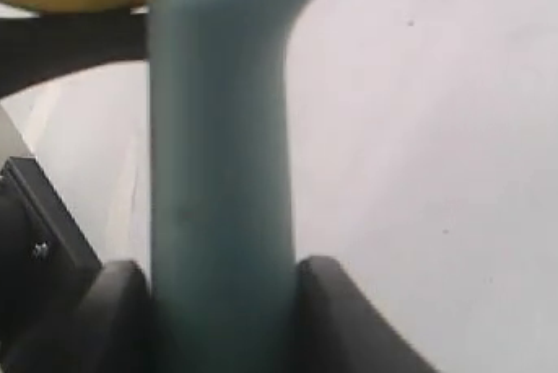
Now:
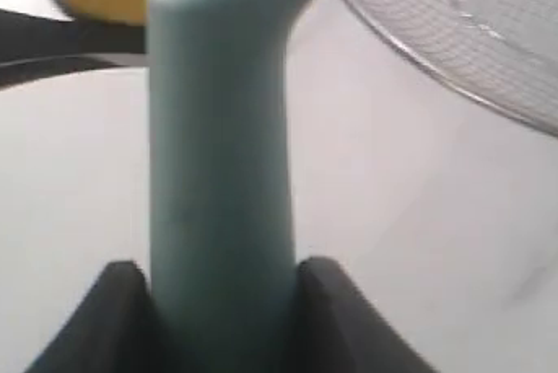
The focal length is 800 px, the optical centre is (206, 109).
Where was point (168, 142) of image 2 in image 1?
moved
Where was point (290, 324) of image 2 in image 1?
on the gripper
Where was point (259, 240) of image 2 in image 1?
moved
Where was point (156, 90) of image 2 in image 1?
moved
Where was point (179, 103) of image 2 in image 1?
moved
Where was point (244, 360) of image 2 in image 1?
moved
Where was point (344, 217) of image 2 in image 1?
out of view
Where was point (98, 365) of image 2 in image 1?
on the gripper
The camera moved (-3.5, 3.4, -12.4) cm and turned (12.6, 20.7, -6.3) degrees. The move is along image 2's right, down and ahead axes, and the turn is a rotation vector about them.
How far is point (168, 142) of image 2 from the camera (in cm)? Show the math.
Same point in image 1: it moved, so can't triangulate
Estimated depth ≈ 10.5 cm
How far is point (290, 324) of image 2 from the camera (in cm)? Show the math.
Same point in image 1: it moves with the camera, so can't triangulate
Estimated depth ≈ 10.4 cm
